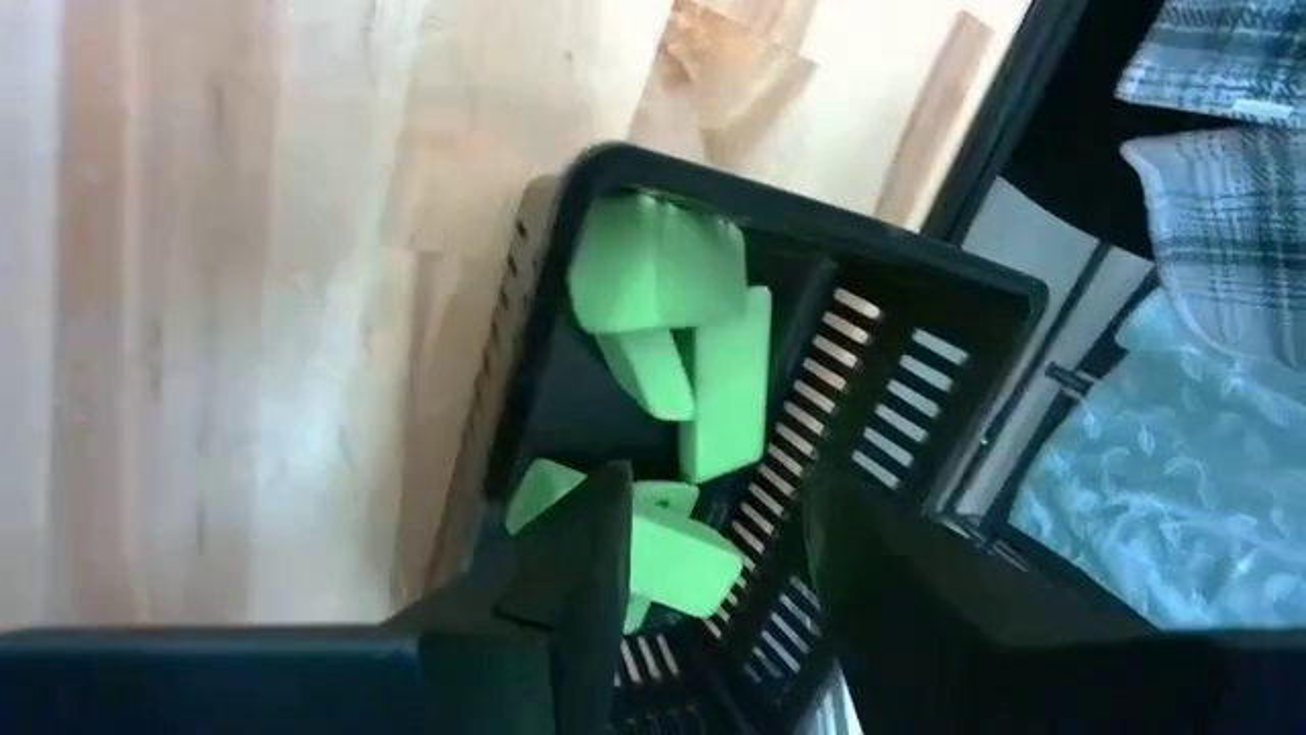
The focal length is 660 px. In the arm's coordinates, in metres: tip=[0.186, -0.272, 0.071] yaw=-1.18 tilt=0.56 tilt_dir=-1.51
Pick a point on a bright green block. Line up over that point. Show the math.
Bright green block: pixel (641, 356)
Where the gripper would land: (572, 347)
Gap right in the image ≈ 0.009 m
Gap up in the image ≈ 0.003 m
Image right, in the arm's axes = (cos(yaw), sin(yaw)) = (cos(-1.18), sin(-1.18)) = (0.381, -0.925)
Image up, in the arm's axes = (-sin(yaw), cos(yaw)) = (0.925, 0.381)
Move = gap right × image right + gap up × image up = 0.009 × (0.381, -0.925) + 0.003 × (0.925, 0.381) = (0.006, -0.007) m
New position = tip + move = (0.186, -0.272) + (0.006, -0.007) = (0.192, -0.279) m
Length of the move = √(0.006² + (-0.007)²) = 0.009 m
Lined up to begin with (within 0.02 m)? 0.009 < 0.02, so yes
